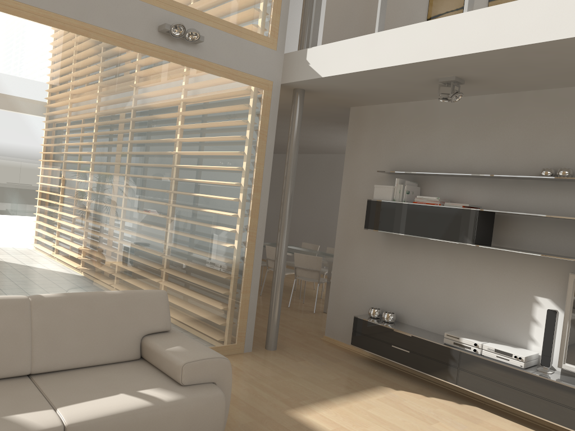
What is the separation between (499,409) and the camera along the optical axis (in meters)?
4.19

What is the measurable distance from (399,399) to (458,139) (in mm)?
2403

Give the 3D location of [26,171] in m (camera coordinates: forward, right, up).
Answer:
(3.52, -1.84, 0.31)

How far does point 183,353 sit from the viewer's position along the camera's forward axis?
300 cm

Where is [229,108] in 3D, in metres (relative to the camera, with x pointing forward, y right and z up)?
(4.58, -0.53, 0.99)

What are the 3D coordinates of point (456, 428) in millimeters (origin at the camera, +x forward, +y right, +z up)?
(3723, 1262, -1593)

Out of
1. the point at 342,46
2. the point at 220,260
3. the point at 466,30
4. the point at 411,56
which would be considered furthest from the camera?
the point at 220,260

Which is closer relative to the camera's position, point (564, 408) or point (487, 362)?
point (564, 408)

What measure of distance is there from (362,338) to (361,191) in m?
1.60

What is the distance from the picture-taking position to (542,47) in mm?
3172

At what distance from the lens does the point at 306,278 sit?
738cm

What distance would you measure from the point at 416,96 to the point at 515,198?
4.49 ft

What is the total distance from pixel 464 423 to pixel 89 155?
11.6 feet

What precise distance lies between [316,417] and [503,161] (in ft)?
8.72

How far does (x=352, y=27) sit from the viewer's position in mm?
5769

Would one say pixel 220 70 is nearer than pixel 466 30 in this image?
No

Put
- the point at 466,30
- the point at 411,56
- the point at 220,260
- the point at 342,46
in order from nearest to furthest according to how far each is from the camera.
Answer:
the point at 466,30, the point at 411,56, the point at 342,46, the point at 220,260

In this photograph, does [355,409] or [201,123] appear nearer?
[355,409]

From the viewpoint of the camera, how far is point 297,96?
16.6ft

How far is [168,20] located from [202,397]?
9.78 ft

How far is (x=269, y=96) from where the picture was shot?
486 cm

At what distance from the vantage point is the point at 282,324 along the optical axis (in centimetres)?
625

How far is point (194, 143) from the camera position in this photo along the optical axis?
4.37 metres
